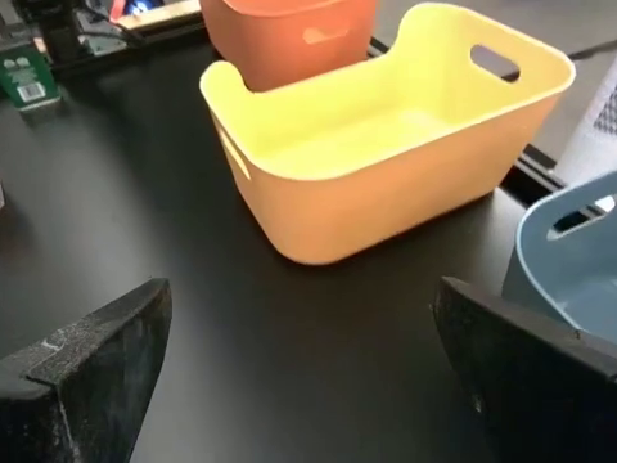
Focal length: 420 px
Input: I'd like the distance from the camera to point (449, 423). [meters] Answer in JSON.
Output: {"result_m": 0.277}
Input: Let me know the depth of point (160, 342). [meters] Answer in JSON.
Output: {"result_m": 0.094}
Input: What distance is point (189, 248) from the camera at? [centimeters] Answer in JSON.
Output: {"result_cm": 37.4}
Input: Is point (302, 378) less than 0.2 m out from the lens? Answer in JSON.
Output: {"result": false}
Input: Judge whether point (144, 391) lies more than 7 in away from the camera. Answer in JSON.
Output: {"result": false}
